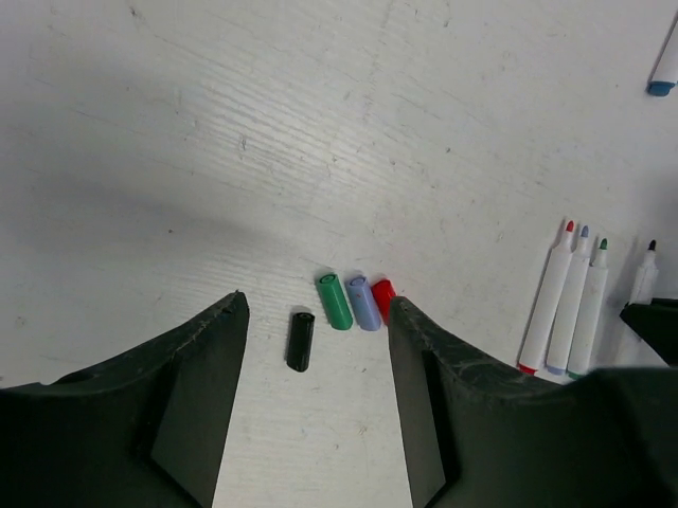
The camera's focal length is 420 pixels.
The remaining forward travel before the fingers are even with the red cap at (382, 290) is five centimetres.
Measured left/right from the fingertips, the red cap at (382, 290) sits three centimetres to the right.
